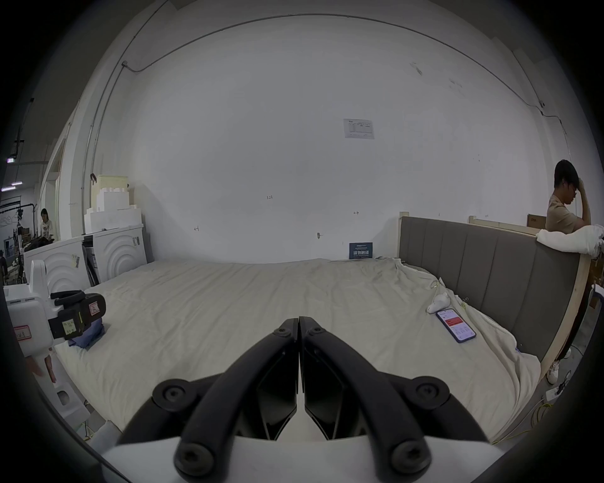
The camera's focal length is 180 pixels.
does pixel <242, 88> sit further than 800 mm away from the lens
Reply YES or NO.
YES.
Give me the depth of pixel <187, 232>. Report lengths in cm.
131.2
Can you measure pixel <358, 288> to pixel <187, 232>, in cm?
137.1
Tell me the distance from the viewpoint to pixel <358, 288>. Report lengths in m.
0.749
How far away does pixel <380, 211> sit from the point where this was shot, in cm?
120.2
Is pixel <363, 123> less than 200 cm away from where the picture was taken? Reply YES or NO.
YES.
